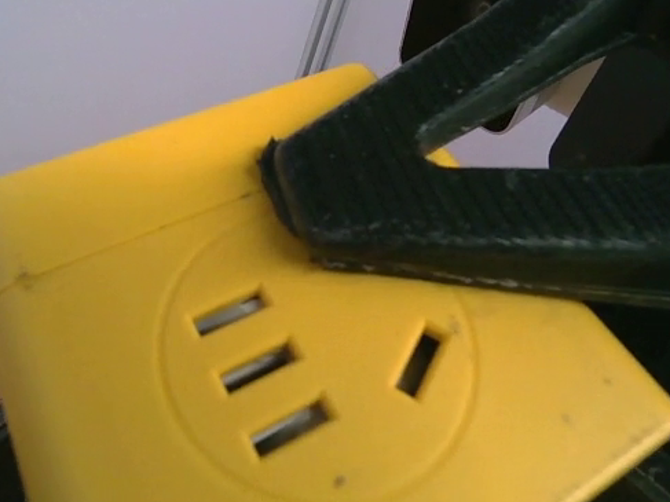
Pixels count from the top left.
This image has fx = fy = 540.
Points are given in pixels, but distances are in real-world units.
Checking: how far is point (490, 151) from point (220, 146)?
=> ~0.637 m
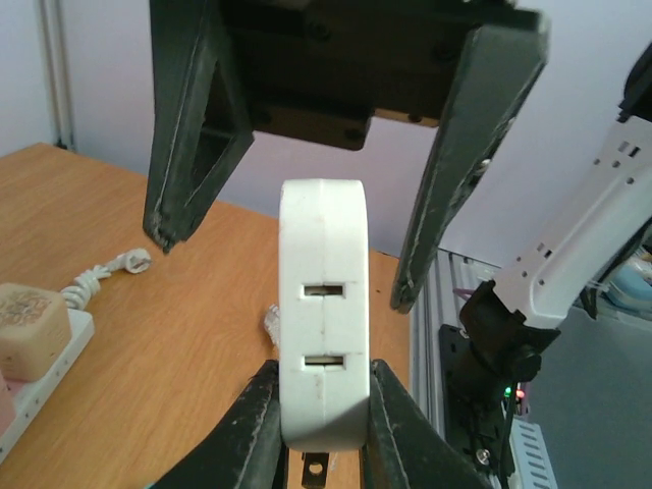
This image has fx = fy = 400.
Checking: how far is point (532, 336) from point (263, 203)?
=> ~0.507 m
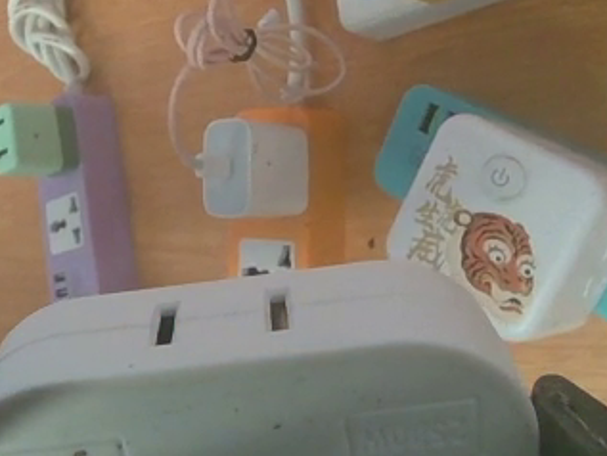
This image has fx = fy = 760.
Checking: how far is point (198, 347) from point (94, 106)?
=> ~0.417 m
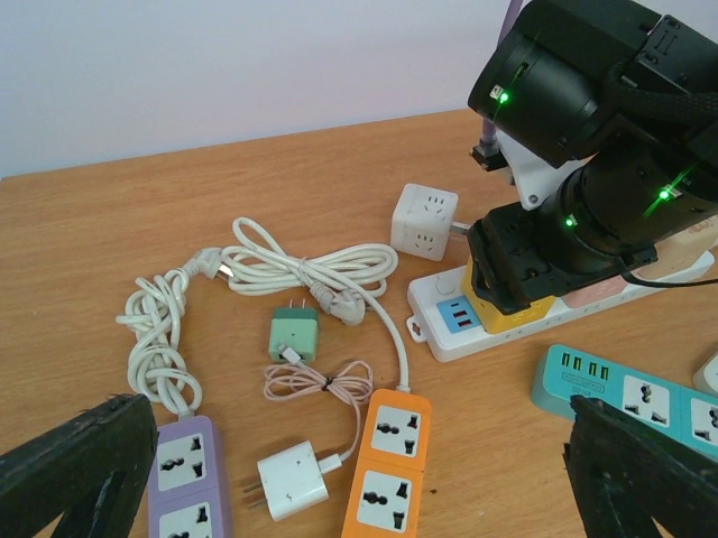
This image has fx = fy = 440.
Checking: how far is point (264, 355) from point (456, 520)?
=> ~0.208 m
